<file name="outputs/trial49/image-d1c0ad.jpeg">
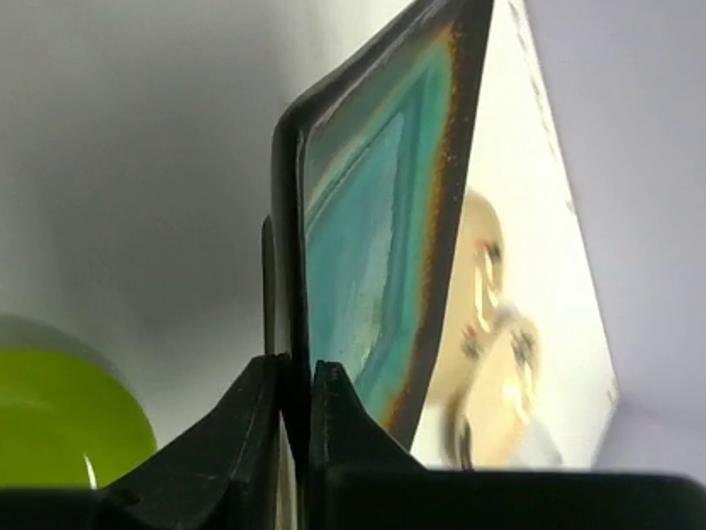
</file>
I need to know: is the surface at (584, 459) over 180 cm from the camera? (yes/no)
no

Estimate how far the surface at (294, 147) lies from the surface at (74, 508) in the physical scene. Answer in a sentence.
It's about 11.4 cm.

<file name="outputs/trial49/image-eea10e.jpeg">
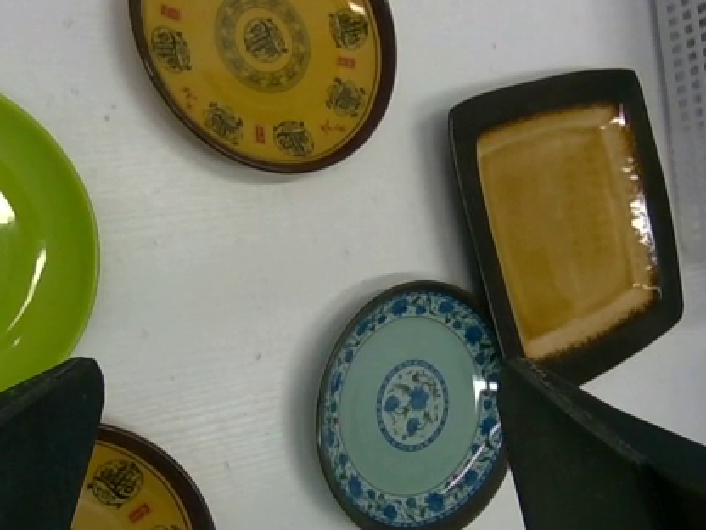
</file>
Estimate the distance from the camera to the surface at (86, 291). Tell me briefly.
Around 28.3 cm.

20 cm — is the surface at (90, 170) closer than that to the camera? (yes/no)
no

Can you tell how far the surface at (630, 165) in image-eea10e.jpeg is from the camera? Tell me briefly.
Estimated at 49.2 cm.

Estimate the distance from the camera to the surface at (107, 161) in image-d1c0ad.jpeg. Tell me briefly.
Around 25.0 cm.

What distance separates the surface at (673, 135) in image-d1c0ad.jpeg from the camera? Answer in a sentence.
The camera is 55.2 cm from the surface at (673, 135) in image-d1c0ad.jpeg.

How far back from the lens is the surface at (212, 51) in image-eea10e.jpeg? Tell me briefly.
33.3 cm, roughly.

